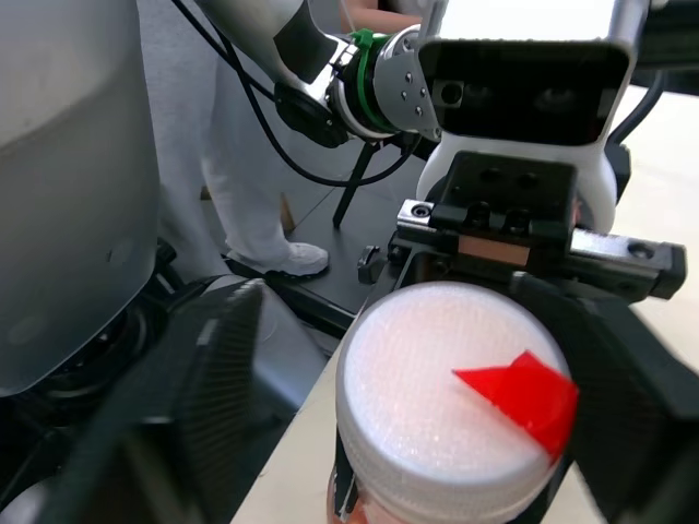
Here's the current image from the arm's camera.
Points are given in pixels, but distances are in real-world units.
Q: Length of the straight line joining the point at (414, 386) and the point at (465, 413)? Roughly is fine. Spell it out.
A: one centimetre
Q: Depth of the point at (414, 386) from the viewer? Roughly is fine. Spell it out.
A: eight centimetres
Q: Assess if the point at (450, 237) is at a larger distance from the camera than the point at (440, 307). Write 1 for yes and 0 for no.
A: 1
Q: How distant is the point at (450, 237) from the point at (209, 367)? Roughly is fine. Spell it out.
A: eight centimetres
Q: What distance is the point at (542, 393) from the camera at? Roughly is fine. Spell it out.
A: seven centimetres
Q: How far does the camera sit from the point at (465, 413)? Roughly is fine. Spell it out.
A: seven centimetres
